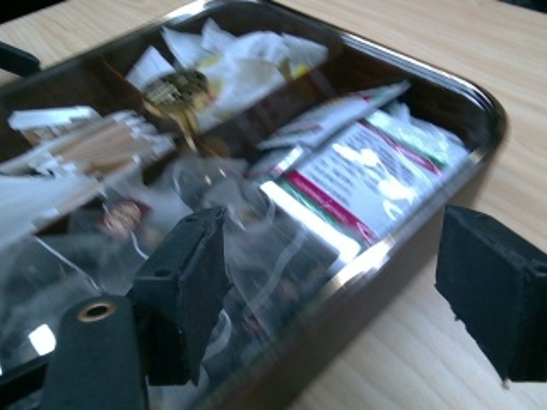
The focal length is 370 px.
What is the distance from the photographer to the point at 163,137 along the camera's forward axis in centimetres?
21.4

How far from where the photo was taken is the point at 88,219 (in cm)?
18.0

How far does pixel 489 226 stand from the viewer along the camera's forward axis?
0.266 ft

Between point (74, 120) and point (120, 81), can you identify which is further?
point (120, 81)

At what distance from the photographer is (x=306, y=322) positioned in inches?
4.96

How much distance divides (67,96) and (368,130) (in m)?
0.215

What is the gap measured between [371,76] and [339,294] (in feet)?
0.543

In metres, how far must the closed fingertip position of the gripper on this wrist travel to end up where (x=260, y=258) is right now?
0.048

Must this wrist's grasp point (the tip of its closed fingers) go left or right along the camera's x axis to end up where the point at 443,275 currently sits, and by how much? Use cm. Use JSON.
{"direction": "right", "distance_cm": 2.6}

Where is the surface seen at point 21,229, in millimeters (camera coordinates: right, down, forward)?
(-119, 12, 184)

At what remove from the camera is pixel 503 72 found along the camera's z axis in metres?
0.299

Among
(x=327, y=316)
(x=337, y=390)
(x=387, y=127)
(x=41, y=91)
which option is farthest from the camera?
(x=41, y=91)

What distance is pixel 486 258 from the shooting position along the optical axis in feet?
0.245

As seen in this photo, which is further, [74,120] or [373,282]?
[74,120]

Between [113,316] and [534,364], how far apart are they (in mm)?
78

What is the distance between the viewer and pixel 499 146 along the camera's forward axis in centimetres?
16.5

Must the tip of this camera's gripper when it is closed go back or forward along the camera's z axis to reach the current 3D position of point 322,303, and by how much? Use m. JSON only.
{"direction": "forward", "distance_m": 0.018}

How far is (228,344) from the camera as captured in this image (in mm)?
144

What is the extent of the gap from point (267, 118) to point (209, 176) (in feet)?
0.241

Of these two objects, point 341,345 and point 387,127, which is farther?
point 387,127

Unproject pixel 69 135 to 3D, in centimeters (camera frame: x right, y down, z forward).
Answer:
(-13.0, -4.4, 24.7)

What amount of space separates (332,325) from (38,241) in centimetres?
13.7

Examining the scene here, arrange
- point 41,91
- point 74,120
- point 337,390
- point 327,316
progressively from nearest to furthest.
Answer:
1. point 327,316
2. point 337,390
3. point 74,120
4. point 41,91

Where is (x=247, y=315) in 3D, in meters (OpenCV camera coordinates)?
(-0.010, 0.043, 0.147)

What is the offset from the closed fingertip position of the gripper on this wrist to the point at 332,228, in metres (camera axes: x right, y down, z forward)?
(0.009, 0.004, 0.050)

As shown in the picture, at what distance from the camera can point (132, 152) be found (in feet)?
0.681

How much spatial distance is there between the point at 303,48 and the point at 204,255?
0.227m
